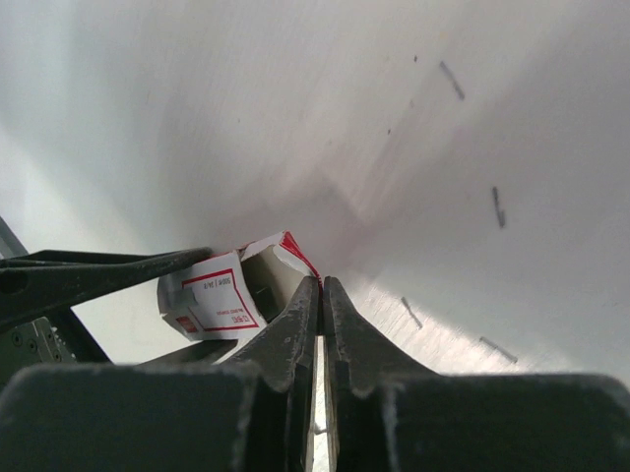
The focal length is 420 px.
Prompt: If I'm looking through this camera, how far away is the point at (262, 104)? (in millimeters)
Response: About 163 mm.

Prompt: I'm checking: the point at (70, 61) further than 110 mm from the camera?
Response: Yes.

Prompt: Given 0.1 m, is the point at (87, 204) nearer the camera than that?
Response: No.

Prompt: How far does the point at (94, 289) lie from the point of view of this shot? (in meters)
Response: About 0.159 m.

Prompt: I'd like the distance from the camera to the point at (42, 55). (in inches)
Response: About 9.9 in.

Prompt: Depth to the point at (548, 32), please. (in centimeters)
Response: About 10.4 cm.

